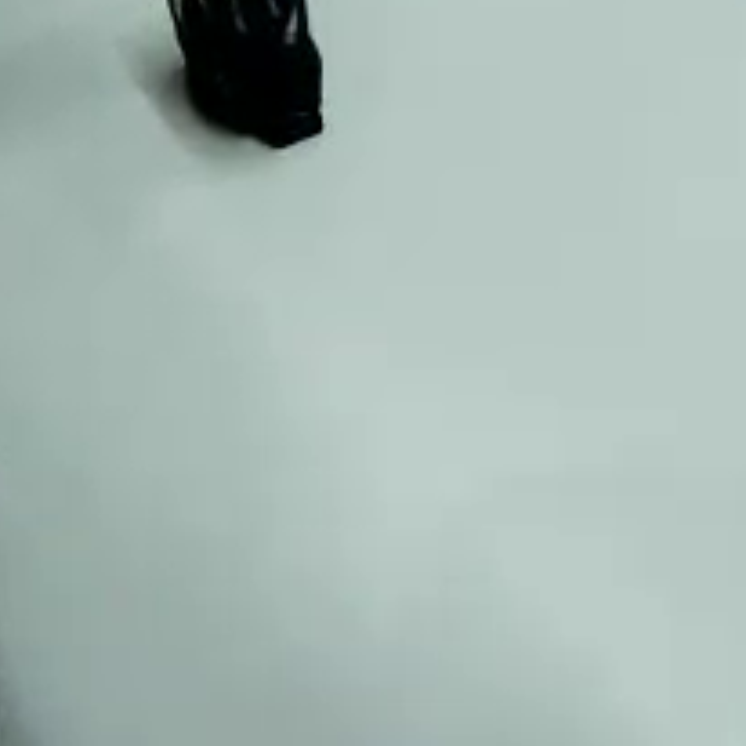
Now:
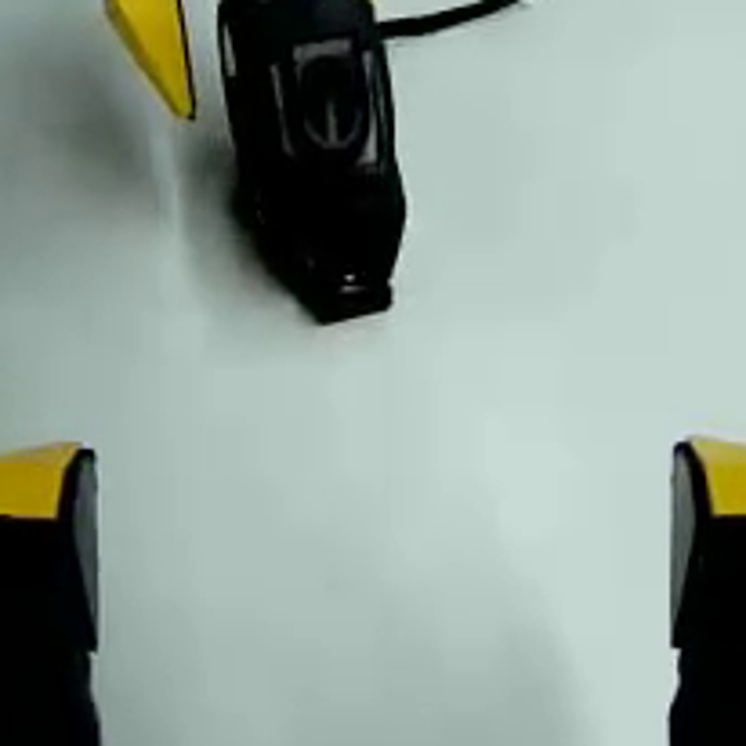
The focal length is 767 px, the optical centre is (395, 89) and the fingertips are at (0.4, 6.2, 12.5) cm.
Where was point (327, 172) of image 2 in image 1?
[267, 45]
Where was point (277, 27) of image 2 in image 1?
out of view
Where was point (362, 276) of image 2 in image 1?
[301, 107]
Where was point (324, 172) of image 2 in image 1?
[265, 45]
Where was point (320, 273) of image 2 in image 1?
[271, 111]
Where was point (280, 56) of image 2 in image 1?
out of view
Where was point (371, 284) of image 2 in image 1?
[307, 115]
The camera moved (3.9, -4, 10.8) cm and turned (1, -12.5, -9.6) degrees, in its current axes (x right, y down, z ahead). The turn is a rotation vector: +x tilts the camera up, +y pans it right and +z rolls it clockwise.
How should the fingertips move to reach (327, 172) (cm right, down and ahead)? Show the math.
Match in image 1: (267, 45)
Lens distortion: small
Without the rotation = (267, 45) rotated by (-1, 12.5, 9.6) degrees = (443, 52)
Parallax in y = 52 - 172 = -120 px
Pixels from centre = 52 - 89 = -37 px
Depth = (focal length * move down - pixels from centre * move ahead) / parallax = (767 * (-4) - (-37) * 10.8) / (-120) = (-3068 - (-399.6)) / (-120) = -2668.4 / (-120) = 22.2 cm
Right of the camera = (x - centre x) * depth / focal length = (327 - 395) * 22.2 / 767 = -2.0 cm
Down from the camera = (y - centre y) * depth / focal length = (172 - 89) * 22.2 / 767 = 2.4 cm
Offset = (right, down, depth) - fingertips = (-2.0, 2.4, 22.2) - (0.4, 6.2, 12.5) = (-2.4, -3.8, 9.7) cm
Would closing now pinch that exact spot? no
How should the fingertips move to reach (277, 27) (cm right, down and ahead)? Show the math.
Match in image 1: out of view, so can't triangulate
Estimated depth ~ 21.1 cm
Right of the camera = (x - centre x) * depth / focal length = (277 - 395) * 21.1 / 767 = -3.2 cm
Down from the camera = (y - centre y) * depth / focal length = (27 - 89) * 21.1 / 767 = -1.7 cm
Offset = (right, down, depth) - fingertips = (-3.2, -1.7, 21.1) - (0.4, 6.2, 12.5) = (-3.6, -7.9, 8.6) cm
Would closing now pinch that exact spot? no
